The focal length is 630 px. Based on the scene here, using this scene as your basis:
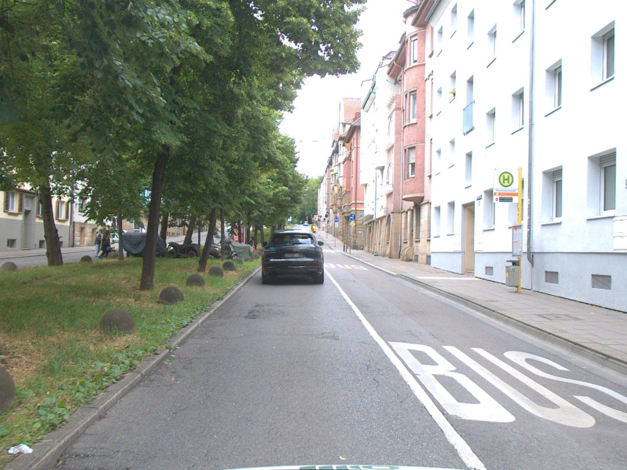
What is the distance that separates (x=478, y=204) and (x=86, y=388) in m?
20.6

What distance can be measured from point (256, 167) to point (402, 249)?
1801 cm

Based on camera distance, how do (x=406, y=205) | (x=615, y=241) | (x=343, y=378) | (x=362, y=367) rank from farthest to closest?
(x=406, y=205) > (x=615, y=241) > (x=362, y=367) > (x=343, y=378)

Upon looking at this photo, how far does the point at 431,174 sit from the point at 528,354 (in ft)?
86.2

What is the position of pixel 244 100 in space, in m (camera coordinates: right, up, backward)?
(-1.83, 3.43, -16.81)

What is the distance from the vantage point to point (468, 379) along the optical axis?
7.08 metres

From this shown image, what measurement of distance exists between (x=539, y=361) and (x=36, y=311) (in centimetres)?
720

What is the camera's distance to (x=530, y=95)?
19.1 metres

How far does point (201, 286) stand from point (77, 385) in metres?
10.4

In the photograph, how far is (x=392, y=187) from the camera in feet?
151

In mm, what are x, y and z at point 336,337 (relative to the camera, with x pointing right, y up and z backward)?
(349, -1520, -9810)

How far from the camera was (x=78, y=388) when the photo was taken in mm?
5867

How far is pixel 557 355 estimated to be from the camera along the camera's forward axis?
931cm

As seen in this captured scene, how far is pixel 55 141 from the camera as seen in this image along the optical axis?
20074mm

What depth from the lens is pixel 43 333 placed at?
7.95m

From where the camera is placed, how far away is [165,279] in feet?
54.1

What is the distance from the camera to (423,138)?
37.0m

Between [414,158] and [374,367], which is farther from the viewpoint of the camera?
[414,158]

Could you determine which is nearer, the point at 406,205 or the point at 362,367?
the point at 362,367

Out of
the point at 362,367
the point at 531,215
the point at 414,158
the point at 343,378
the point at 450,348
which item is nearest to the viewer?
the point at 343,378

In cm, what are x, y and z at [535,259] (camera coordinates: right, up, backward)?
(646, -67, -1837)

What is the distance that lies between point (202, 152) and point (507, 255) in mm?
11080

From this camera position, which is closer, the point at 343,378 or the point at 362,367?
the point at 343,378
